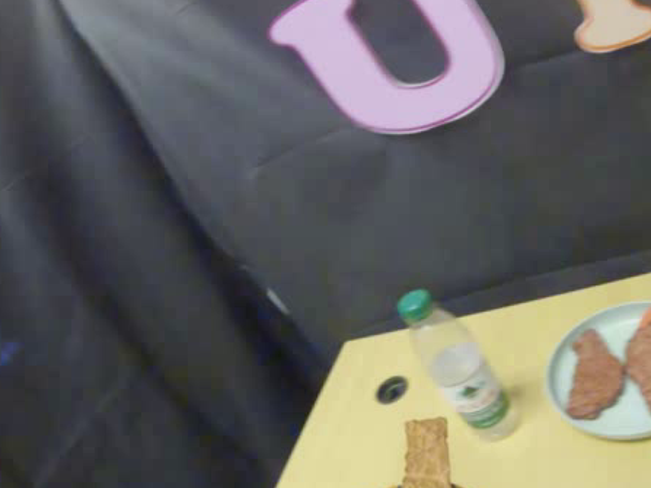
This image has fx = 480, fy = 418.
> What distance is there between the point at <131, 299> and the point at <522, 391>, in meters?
Around 0.609 m
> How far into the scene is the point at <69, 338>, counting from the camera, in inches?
Around 25.5 in
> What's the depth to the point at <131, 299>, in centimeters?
Around 73.8 cm
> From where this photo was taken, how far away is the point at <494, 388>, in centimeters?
Around 44.7 cm
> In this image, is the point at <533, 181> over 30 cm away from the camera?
Yes
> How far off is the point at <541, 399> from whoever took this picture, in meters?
Around 0.480 m
